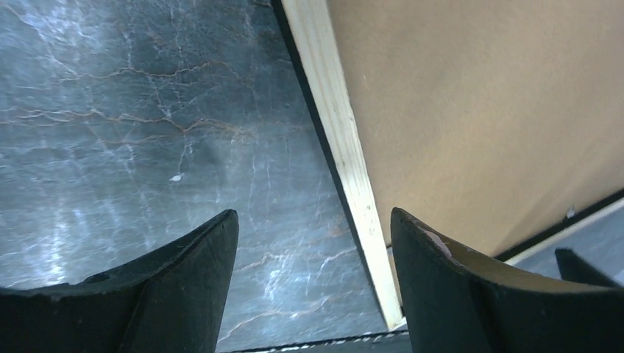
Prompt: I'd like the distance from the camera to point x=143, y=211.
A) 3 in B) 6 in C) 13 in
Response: B) 6 in

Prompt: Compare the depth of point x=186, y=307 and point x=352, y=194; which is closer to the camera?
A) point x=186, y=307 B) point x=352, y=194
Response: A) point x=186, y=307

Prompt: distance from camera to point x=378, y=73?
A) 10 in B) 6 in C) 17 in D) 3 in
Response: B) 6 in

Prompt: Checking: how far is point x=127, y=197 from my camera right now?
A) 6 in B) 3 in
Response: A) 6 in

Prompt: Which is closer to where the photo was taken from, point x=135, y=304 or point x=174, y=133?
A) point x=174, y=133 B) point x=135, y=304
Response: B) point x=135, y=304

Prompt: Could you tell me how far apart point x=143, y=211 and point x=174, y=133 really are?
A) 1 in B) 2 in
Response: B) 2 in

